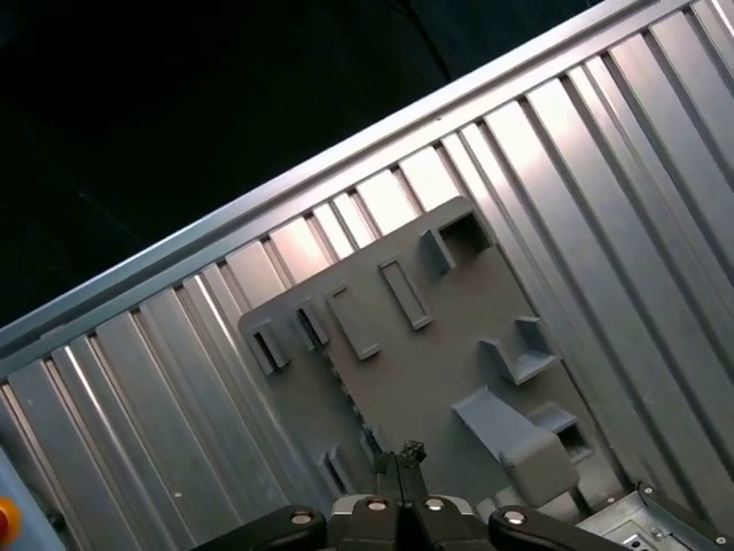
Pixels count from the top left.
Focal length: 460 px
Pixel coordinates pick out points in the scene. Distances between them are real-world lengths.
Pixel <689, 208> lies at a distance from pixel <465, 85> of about 21 cm.
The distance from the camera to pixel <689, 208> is 37 cm.
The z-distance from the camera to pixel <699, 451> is 36 cm.
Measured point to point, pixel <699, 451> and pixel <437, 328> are 23 cm apart.
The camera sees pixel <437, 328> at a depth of 36 cm.
